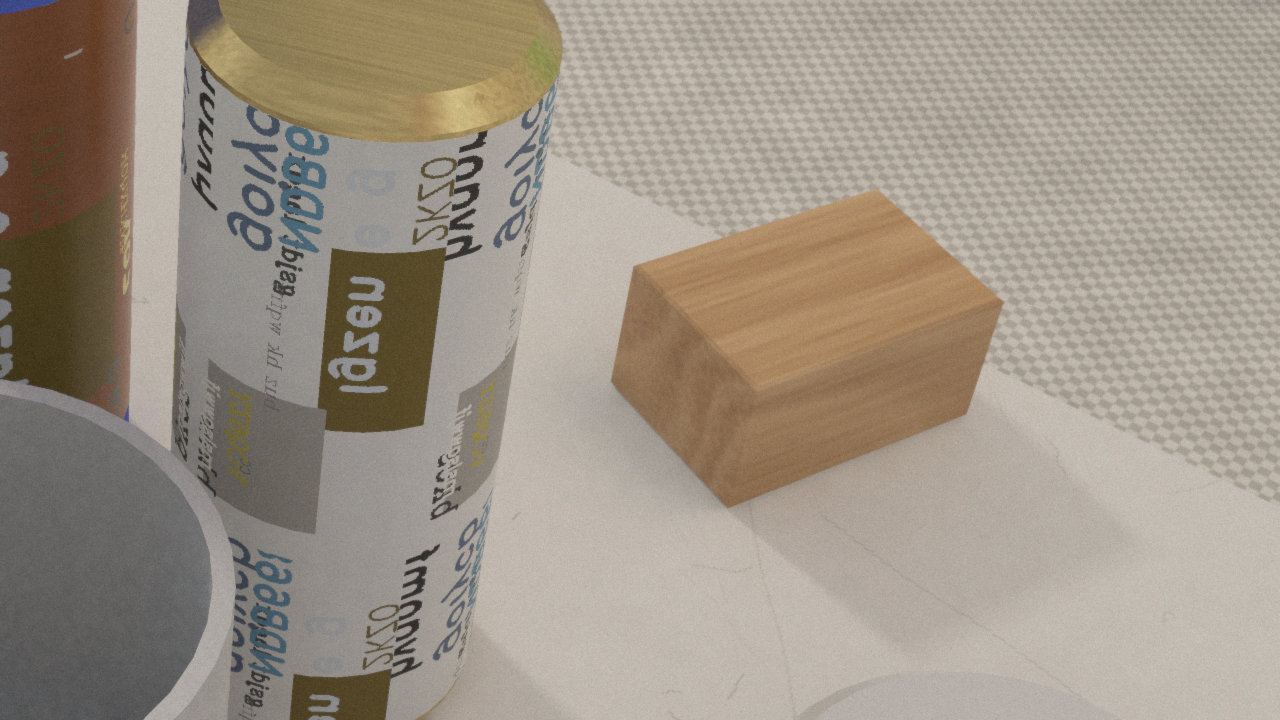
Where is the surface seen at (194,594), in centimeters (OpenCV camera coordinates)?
(-6.3, 3.3, 32.9)

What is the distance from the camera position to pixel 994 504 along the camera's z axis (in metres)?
0.47

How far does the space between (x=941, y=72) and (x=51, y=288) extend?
1558mm

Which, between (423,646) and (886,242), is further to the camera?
(886,242)

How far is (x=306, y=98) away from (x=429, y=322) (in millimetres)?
41

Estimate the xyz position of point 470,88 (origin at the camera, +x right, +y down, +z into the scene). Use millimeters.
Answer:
(-23, -37, 317)

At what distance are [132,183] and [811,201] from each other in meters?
1.35

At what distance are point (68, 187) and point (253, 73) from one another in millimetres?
74

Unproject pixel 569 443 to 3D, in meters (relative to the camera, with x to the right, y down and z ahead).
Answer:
(-0.014, 0.017, 0.465)

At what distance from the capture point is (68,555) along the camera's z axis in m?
0.35

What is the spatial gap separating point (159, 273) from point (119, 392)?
0.222 ft

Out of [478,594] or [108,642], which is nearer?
[108,642]

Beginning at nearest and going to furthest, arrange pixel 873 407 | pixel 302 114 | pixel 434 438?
pixel 302 114 → pixel 434 438 → pixel 873 407

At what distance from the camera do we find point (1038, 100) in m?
1.88

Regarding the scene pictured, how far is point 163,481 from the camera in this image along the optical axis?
12.85 inches

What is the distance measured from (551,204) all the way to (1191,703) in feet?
0.59

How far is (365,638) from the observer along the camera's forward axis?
1.237ft

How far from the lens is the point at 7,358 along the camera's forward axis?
38.9cm

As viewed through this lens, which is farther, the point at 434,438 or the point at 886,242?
the point at 886,242

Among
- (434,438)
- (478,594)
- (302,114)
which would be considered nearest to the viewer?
(302,114)

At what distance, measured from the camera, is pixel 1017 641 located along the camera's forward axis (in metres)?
0.44

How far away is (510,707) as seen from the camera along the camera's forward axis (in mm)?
411

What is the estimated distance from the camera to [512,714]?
0.41 m
